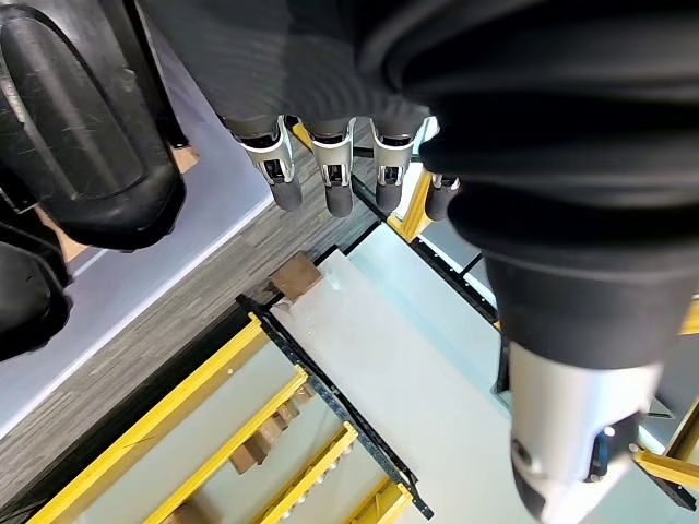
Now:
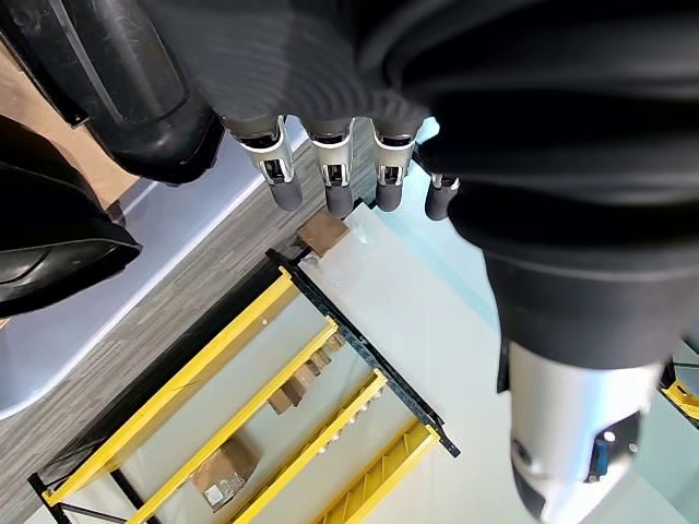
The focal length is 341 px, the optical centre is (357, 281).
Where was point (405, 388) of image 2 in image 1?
[378, 442]
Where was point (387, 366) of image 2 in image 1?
[359, 418]
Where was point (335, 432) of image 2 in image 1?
[301, 494]
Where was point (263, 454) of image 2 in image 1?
[221, 520]
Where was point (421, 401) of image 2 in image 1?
[394, 456]
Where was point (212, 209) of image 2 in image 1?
[168, 276]
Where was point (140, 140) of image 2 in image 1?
[94, 211]
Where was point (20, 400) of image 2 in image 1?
out of view
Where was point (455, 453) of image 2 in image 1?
[429, 515]
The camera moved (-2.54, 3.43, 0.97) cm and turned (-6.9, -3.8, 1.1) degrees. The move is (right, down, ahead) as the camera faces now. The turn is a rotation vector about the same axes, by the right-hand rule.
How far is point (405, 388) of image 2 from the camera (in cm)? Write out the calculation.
Same point in image 1: (378, 442)
Lens distortion: small
With the camera's turn undone = (378, 442) rotated by (6.9, 3.8, -1.1) degrees = (402, 394)
Parallax in y = 394 - 388 = 6 px, too small to triangulate
Depth by eye ~ 167.2 cm
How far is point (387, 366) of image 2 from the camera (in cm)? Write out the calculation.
Same point in image 1: (359, 418)
Lens distortion: small
With the camera's turn undone = (359, 418) rotated by (6.9, 3.8, -1.1) degrees = (383, 372)
Parallax in y = 372 - 366 = 6 px, too small to triangulate
Depth by eye ~ 173.5 cm
